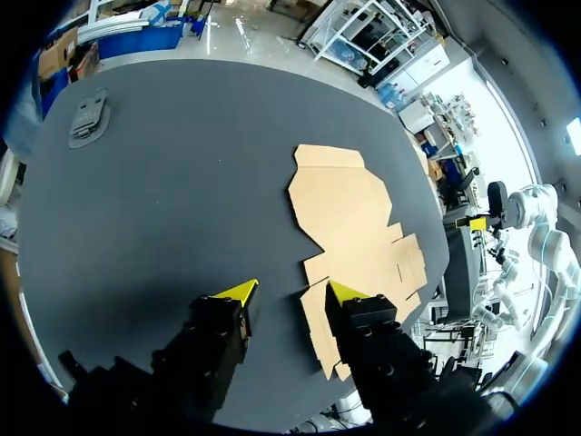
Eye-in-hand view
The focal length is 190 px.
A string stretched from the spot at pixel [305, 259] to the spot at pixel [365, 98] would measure 3.2 m.
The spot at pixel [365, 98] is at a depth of 2.5 m.
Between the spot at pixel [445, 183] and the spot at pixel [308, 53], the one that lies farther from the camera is the spot at pixel [445, 183].
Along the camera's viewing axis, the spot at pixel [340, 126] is 0.4 m out.
